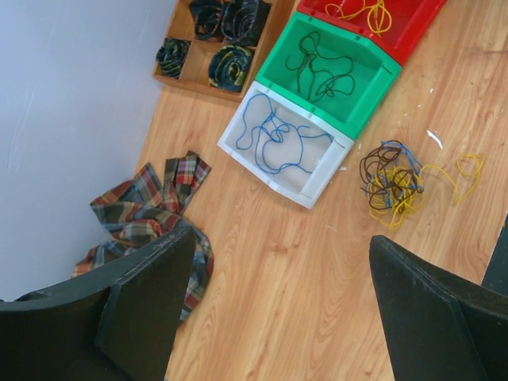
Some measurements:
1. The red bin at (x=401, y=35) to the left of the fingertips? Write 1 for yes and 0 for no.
0
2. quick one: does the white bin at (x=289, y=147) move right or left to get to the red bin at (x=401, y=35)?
right
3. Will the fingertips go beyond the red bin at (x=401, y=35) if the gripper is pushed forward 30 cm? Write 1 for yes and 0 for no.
0
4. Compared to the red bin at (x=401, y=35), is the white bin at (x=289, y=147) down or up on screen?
down
